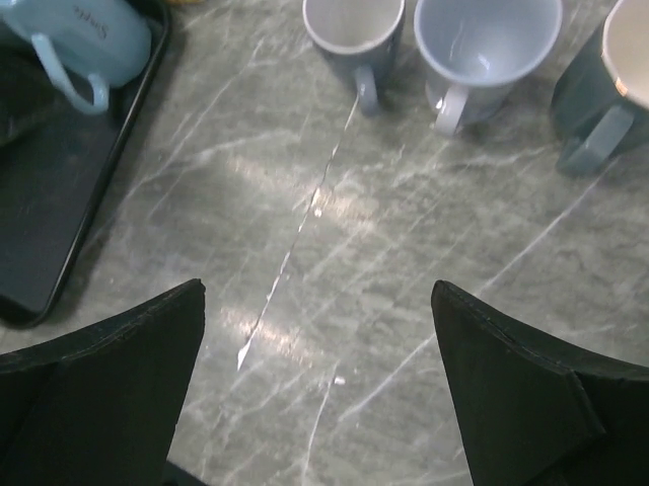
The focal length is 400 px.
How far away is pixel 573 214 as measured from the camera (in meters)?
0.310

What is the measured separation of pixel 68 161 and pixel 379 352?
35.6 cm

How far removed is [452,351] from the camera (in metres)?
0.125

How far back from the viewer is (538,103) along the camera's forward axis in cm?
32.1

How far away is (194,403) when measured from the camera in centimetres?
35.2

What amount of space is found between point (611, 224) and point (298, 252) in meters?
0.249

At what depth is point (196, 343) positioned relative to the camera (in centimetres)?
13.9

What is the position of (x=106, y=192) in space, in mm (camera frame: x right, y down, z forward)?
(-219, -47, 386)

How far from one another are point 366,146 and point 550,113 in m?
0.149

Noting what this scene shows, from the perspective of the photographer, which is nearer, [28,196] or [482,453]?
[482,453]

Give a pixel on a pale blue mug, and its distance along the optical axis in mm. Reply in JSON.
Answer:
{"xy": [487, 46], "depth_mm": 291}

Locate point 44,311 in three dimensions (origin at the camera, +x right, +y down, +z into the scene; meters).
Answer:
(-0.270, 0.066, 0.370)

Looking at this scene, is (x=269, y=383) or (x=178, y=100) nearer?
(x=269, y=383)

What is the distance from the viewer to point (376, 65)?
0.283 metres

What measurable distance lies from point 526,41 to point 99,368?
0.286m

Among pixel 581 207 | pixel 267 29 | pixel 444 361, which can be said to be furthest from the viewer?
pixel 267 29

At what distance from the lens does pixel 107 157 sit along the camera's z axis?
1.214 feet

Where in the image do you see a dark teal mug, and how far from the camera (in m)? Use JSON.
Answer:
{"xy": [608, 71], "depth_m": 0.210}

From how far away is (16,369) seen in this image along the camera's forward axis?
6.7cm
